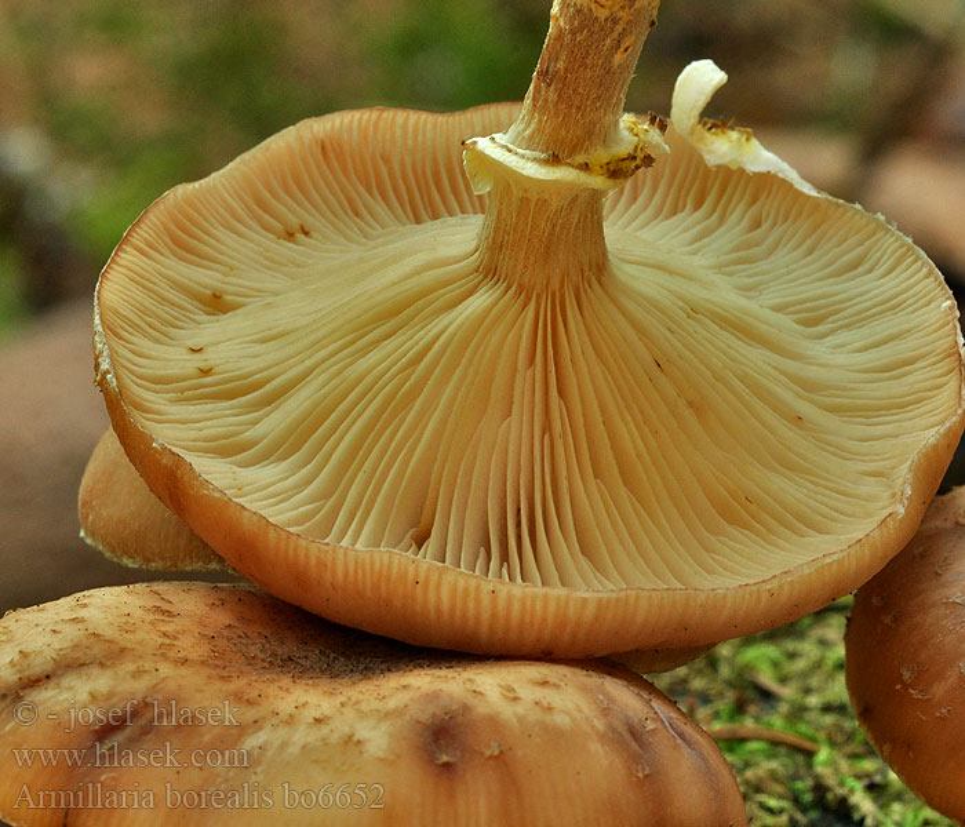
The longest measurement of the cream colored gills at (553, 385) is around 0.066 m.
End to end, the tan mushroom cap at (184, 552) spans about 0.053 m.
